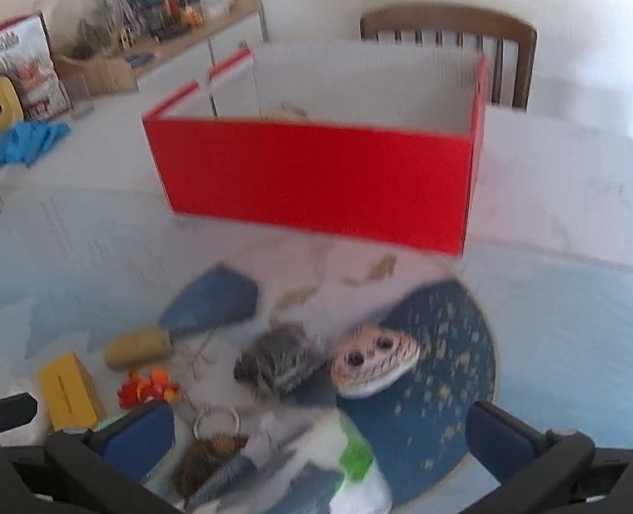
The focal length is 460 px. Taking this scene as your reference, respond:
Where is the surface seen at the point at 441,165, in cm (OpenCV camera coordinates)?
(8.5, -6.4, 30.2)

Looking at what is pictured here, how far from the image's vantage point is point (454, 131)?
49.4cm

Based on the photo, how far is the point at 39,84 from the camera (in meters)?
0.73

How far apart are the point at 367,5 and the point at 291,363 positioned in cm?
118.6

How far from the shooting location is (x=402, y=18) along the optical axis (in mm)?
1051

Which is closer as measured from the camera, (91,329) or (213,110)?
(91,329)

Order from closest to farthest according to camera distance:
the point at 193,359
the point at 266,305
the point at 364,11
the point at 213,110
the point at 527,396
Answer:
the point at 527,396, the point at 193,359, the point at 266,305, the point at 213,110, the point at 364,11

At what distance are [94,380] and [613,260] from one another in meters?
0.43

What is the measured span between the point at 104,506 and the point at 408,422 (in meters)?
0.22

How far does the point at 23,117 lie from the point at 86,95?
152 mm

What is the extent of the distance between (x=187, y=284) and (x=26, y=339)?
16.0 cm

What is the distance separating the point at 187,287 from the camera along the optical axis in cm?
36.4

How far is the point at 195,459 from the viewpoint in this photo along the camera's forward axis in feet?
0.75

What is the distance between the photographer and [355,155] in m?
0.32

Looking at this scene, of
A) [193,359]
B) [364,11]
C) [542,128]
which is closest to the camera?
[193,359]

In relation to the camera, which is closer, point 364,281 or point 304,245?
point 364,281

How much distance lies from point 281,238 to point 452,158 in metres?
0.17

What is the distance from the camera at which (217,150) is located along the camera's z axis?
0.36 meters

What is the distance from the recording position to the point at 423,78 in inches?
18.35

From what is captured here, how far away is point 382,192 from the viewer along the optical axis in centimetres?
33.7

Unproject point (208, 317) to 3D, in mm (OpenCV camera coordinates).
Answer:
(-82, 45, 336)

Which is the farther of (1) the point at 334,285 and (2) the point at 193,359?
(1) the point at 334,285

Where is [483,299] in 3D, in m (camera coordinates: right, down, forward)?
(0.123, 0.030, 0.319)
